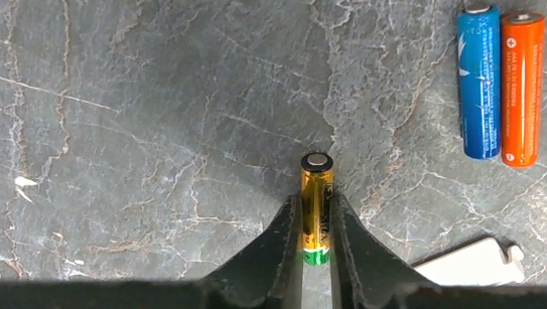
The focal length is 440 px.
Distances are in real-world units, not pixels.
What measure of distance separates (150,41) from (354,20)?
0.193ft

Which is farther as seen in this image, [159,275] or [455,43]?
[159,275]

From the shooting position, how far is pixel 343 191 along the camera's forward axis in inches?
5.78

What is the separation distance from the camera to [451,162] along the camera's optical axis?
0.133 metres

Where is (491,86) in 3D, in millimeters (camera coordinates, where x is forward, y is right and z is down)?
(107, 56, -18)

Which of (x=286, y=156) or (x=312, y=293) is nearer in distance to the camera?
(x=286, y=156)

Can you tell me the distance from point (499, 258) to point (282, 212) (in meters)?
0.083

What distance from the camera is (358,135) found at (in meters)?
0.134

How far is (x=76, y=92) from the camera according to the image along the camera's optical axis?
144 mm

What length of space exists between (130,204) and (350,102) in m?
0.092

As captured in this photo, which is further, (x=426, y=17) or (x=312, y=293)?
(x=312, y=293)

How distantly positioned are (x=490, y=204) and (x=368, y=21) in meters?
0.075

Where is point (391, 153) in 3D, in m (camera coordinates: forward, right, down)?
(0.135, 0.038, 0.000)

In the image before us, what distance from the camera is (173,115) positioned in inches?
5.61

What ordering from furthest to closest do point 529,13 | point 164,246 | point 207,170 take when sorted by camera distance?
point 164,246, point 207,170, point 529,13

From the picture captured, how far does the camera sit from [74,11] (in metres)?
0.129

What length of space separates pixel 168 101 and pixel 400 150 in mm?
74

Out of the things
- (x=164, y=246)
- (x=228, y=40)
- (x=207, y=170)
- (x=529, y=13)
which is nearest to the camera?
(x=529, y=13)

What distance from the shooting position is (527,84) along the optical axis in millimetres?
105

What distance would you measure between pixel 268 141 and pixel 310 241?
0.123 ft

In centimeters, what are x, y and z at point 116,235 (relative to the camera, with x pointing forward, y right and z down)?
(17.9, -6.1, 3.2)

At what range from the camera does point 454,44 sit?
0.370ft

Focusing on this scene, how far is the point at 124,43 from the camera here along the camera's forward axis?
132 millimetres
